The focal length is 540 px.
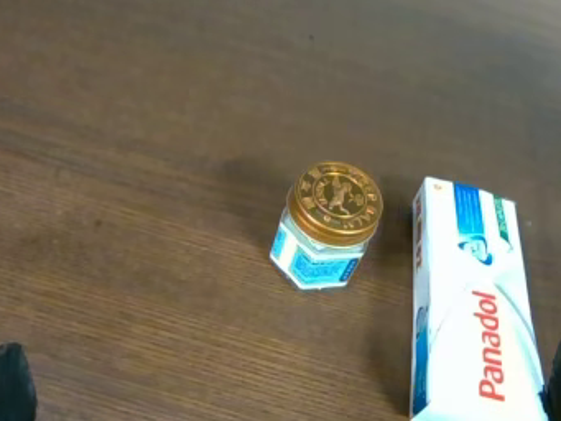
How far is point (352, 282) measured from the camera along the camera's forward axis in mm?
263

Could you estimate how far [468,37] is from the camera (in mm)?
431

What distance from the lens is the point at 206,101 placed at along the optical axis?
0.323m

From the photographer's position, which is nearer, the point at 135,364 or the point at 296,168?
the point at 135,364

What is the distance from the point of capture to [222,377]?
0.733ft

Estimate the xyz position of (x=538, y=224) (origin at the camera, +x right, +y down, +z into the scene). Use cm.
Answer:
(15.3, 0.8, 31.1)

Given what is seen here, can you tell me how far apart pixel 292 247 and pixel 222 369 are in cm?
5.8

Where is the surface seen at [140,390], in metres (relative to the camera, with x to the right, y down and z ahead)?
(-0.054, 0.070, 0.214)

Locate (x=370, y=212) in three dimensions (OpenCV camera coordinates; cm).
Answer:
(3.8, 0.1, 22.3)

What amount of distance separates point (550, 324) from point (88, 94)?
280 mm

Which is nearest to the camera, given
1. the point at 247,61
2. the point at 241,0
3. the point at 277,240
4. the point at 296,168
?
the point at 277,240

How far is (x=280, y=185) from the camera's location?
0.293 meters

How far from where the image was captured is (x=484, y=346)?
22.1 cm

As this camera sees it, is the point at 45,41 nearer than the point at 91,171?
No

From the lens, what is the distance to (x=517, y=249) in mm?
259

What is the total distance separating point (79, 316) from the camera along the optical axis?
0.227 metres

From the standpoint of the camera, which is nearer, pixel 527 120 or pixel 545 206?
pixel 545 206

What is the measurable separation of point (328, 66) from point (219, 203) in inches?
5.82

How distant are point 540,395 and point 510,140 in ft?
0.636

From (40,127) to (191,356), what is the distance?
0.497ft

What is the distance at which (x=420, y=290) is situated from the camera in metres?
0.247

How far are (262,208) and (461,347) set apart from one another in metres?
0.119

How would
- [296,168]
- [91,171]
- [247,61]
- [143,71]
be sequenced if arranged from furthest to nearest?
[247,61] → [143,71] → [296,168] → [91,171]
